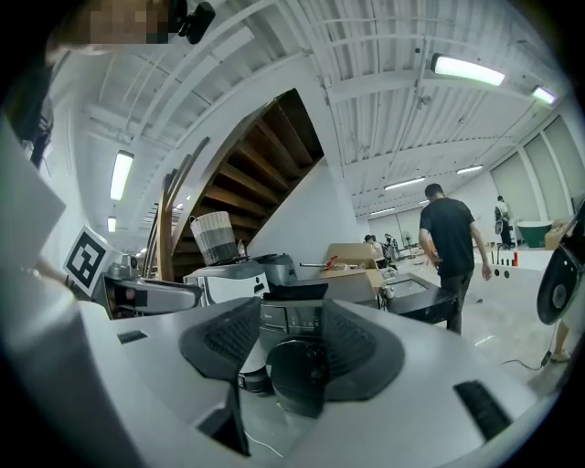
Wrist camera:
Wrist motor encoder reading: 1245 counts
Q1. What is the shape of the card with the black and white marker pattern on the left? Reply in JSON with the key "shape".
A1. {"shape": "square"}

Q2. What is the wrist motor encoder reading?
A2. 1245 counts

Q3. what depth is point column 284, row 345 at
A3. 1.8 feet

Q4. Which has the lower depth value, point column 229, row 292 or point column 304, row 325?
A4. point column 304, row 325

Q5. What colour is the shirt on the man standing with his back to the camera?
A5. Black

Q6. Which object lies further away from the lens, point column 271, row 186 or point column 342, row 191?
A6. point column 342, row 191

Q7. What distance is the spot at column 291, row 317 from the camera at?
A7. 1.9 feet

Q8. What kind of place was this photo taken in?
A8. A large indoor workshop or lab

